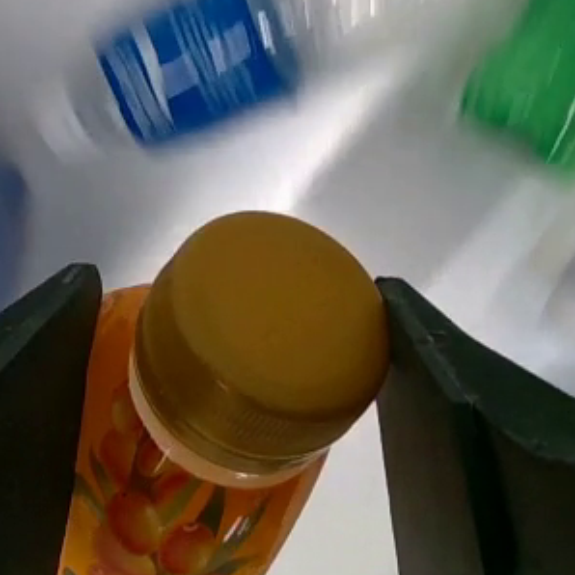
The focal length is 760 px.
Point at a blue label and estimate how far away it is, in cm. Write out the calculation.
Location: (199, 60)
Edge pixels: (116, 96), (279, 23)
Span in the image = sqrt((279 - 116)^2 + (96 - 23)^2) = 179 px
Physical span: about 7.3 cm
Distance = focal length * physical span / span in the image = 760 * 7.3 / 179 = 31.0 cm
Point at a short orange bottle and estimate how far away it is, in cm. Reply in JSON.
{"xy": [234, 367], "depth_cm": 11.4}
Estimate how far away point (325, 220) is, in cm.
35.6
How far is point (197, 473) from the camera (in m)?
0.13
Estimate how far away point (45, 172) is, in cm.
38.8
